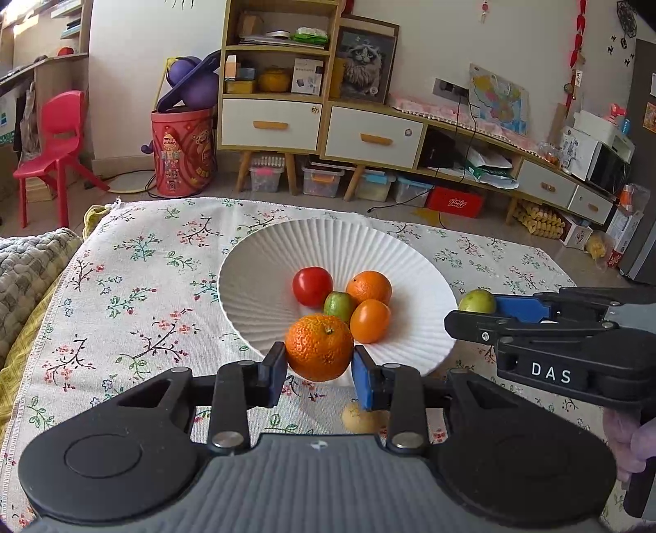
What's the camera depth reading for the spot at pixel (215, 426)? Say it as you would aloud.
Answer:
seven centimetres
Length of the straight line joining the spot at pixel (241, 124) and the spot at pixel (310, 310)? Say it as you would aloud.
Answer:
ninety-five centimetres
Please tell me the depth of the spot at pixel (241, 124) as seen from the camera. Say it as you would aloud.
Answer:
ninety-seven centimetres
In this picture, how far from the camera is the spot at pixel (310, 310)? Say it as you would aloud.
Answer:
twenty-seven centimetres
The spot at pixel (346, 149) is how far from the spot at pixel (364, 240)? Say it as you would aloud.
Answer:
eighty-seven centimetres
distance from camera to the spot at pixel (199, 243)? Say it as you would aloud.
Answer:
thirty-four centimetres
